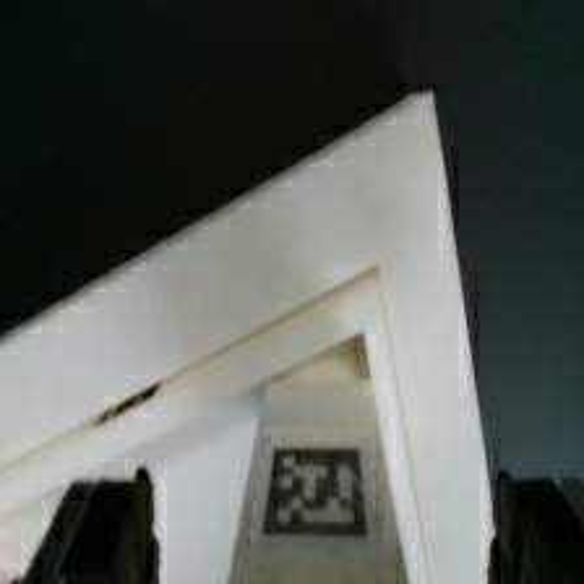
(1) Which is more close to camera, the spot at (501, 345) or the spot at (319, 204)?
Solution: spot at (319, 204)
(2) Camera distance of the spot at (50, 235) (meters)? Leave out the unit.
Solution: 0.145
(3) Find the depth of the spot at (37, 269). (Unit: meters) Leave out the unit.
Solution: 0.147
